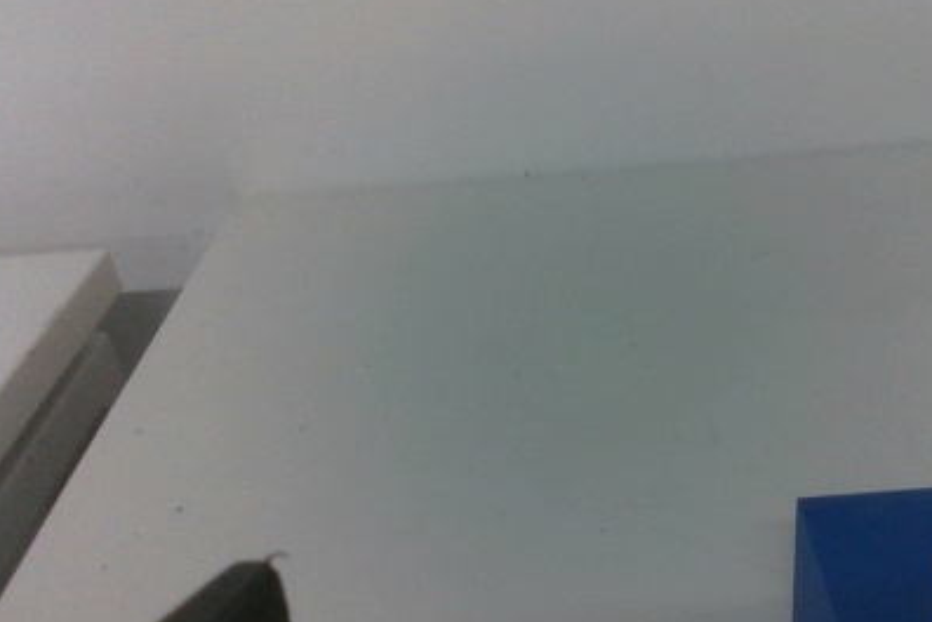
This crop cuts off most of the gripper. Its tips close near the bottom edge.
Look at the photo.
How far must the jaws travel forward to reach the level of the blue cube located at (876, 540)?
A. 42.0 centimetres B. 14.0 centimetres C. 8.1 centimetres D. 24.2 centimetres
B
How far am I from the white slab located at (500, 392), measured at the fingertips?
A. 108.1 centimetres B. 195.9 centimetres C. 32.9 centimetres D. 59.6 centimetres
C
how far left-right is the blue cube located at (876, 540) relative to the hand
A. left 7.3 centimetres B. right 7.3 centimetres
B
